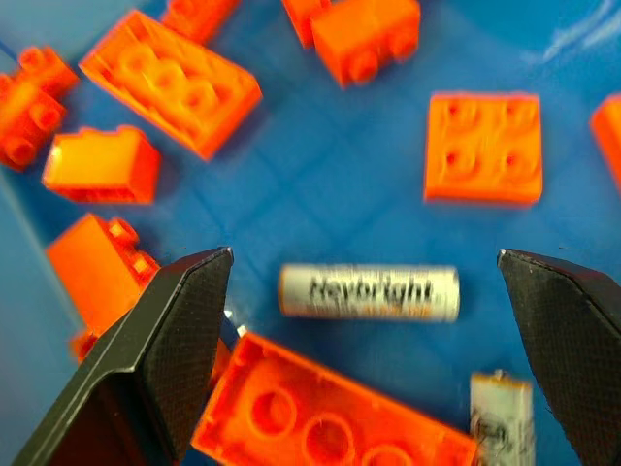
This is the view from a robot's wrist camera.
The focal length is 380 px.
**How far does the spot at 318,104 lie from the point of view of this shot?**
13.7 cm.

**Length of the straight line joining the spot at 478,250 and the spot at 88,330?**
11.3 cm.

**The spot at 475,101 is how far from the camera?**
11.7 cm.

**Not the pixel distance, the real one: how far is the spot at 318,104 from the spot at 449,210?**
5.9 cm.

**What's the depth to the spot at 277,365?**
9.6 cm.

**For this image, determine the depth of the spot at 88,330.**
10.6 cm.

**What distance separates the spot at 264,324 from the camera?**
11.4 cm.

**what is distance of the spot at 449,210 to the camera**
11.6 cm.

